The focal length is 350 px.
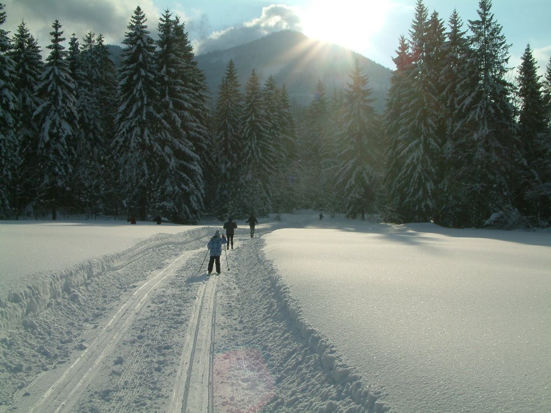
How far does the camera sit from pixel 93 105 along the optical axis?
3334 cm

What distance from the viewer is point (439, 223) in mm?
28062

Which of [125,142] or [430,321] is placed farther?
[125,142]

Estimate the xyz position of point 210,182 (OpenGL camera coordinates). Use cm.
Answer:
(-784, 296, -4178)

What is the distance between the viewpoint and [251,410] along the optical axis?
4715mm

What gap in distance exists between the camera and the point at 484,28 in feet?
82.1

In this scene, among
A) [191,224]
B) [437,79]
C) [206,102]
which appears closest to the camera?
[437,79]

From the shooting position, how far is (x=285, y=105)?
53188 millimetres

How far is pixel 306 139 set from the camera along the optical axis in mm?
60469

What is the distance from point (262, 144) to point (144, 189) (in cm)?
1626

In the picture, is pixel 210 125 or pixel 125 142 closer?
pixel 125 142

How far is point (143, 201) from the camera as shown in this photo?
102 ft

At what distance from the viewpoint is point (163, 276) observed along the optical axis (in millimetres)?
11992

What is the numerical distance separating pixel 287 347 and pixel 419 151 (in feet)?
78.7

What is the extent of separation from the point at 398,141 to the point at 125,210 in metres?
28.3

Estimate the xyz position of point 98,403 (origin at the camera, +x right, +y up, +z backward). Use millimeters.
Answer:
(-2401, -2670, -4680)

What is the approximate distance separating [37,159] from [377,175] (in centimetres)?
3178

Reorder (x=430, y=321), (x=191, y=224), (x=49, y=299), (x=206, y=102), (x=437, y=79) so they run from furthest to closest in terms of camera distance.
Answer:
1. (x=206, y=102)
2. (x=191, y=224)
3. (x=437, y=79)
4. (x=49, y=299)
5. (x=430, y=321)

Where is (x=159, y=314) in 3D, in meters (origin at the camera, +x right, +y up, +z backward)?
(-2.68, -2.50, -7.98)

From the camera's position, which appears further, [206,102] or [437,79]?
[206,102]

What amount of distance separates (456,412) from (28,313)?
25.5 ft

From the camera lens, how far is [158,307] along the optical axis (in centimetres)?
849

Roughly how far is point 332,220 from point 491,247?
22.7 meters
